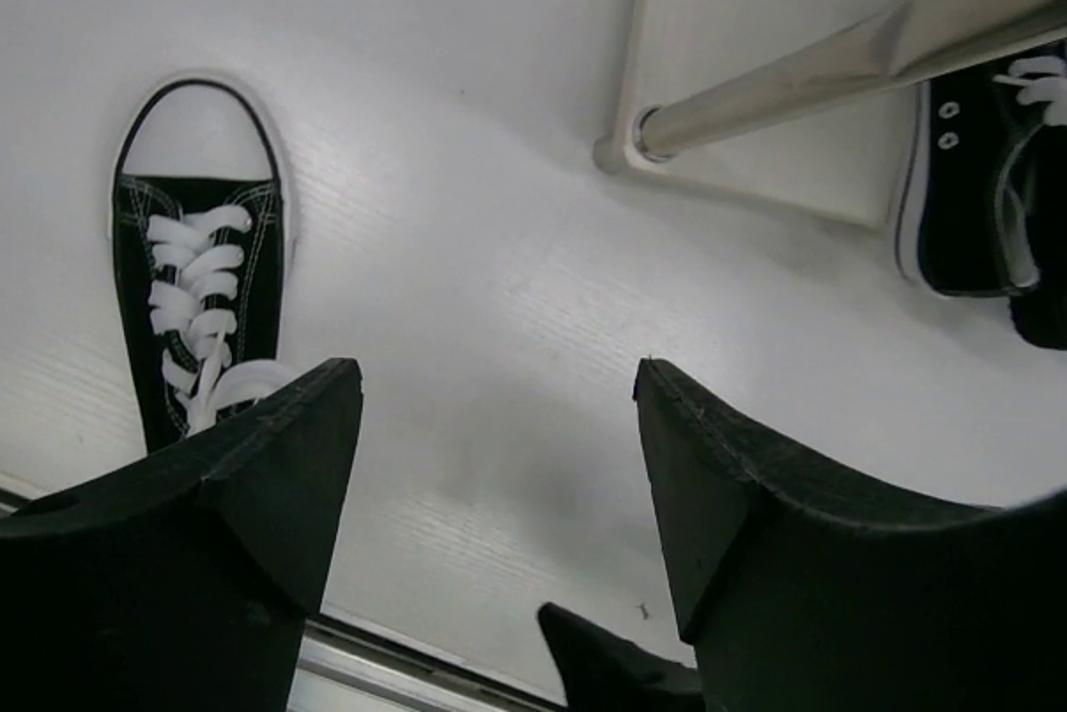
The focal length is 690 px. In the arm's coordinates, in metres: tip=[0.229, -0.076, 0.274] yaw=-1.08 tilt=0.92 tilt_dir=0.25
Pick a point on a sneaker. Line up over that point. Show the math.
Sneaker: at (204, 225)
Spot straight below the gripper: (381, 323)
Gap right in the image: about -0.086 m
Gap up in the image: about 0.051 m
Image right, in the arm's axes = (cos(yaw), sin(yaw)) = (cos(-1.08), sin(-1.08)) = (0.471, -0.882)
Image up, in the arm's axes = (-sin(yaw), cos(yaw)) = (0.882, 0.471)
Move = gap right * image right + gap up * image up = -0.086 * (0.471, -0.882) + 0.051 * (0.882, 0.471) = (0.004, 0.100) m
New position = tip + move = (0.229, -0.076) + (0.004, 0.100) = (0.233, 0.024) m
Length of the move = sqrt(0.004^2 + 0.100^2) = 0.100 m
Lined up to begin with (within 0.02 m)? 0.100 >= 0.02, so no
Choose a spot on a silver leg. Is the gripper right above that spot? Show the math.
Silver leg: at (1018, 4)
Spot straight below the gripper: (381, 323)
Gap right in the image: about 0.129 m
Gap up in the image: about 0.086 m
Image right, in the arm's axes = (cos(yaw), sin(yaw)) = (cos(-1.08), sin(-1.08)) = (0.471, -0.882)
Image up, in the arm's axes = (-sin(yaw), cos(yaw)) = (0.882, 0.471)
Move = gap right * image right + gap up * image up = 0.129 * (0.471, -0.882) + 0.086 * (0.882, 0.471) = (0.137, -0.073) m
New position = tip + move = (0.229, -0.076) + (0.137, -0.073) = (0.366, -0.149) m
Length of the move = sqrt(0.137^2 + (-0.073)^2) = 0.155 m
Lined up (within 0.02 m)? 0.155 >= 0.02, so no
